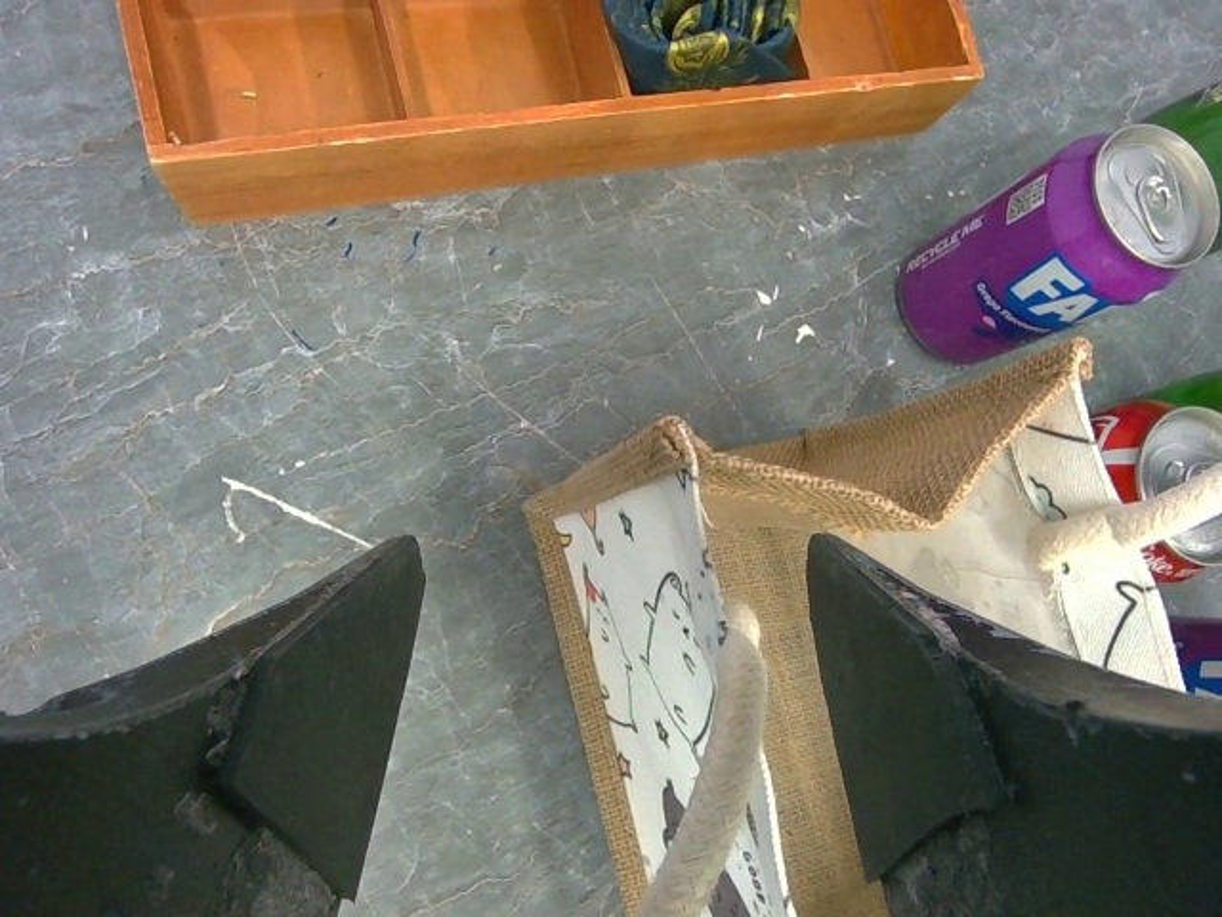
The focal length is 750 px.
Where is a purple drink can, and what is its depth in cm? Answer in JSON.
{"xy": [1100, 228], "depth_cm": 25.7}
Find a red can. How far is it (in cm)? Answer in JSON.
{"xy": [1121, 428], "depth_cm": 25.3}
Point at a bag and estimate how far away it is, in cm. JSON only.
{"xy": [969, 486], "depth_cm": 17.7}
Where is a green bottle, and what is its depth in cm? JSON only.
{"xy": [1194, 115], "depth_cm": 29.8}
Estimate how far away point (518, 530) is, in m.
0.305
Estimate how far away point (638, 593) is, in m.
0.228
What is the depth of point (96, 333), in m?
0.278
